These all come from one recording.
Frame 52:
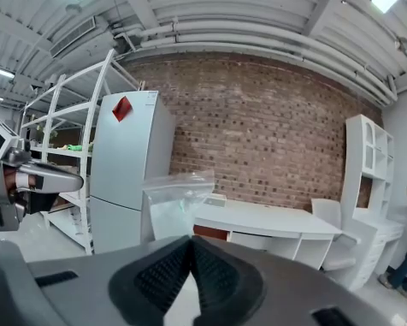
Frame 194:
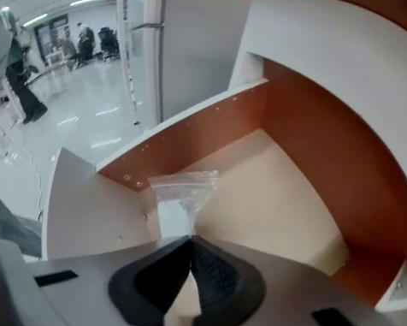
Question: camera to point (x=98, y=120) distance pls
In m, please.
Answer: 1.0

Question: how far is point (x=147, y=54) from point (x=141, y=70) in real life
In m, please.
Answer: 0.1

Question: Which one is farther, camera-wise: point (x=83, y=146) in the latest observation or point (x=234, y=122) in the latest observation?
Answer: point (x=83, y=146) in the latest observation

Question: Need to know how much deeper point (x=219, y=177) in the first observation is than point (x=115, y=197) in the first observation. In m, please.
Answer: 0.6

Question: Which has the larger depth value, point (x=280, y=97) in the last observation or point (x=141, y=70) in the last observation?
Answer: point (x=141, y=70) in the last observation

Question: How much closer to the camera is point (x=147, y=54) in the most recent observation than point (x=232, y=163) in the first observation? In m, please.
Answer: 1.1

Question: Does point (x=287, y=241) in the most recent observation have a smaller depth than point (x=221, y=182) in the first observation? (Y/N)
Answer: Y

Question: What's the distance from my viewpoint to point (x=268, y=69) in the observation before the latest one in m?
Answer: 1.4

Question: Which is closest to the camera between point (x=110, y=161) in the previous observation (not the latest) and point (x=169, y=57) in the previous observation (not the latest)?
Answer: point (x=110, y=161) in the previous observation (not the latest)

